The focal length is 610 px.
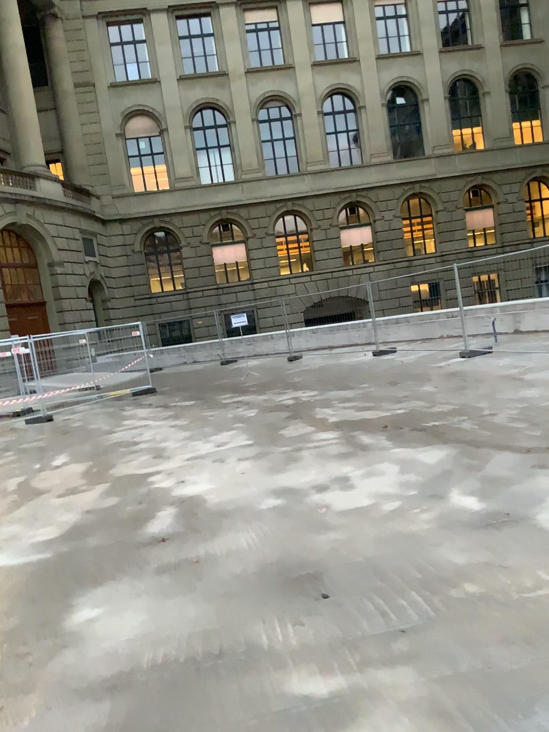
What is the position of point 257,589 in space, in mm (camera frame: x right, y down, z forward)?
(-86, 1254, 3291)

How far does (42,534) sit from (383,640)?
309 cm

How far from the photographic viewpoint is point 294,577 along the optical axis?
132 inches

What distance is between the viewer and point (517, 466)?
4691 mm

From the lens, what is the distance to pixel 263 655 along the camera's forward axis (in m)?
2.62

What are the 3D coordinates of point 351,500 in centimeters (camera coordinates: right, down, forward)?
(58, 106, 450)

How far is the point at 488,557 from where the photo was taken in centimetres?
323

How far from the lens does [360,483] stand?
488 centimetres

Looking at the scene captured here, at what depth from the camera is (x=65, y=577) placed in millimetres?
3834

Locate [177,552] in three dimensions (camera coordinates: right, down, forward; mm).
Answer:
(-634, 1281, 4008)

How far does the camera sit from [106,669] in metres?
2.69

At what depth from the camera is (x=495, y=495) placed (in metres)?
4.15

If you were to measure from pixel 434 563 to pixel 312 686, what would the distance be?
3.89ft

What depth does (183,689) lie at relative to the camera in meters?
2.45
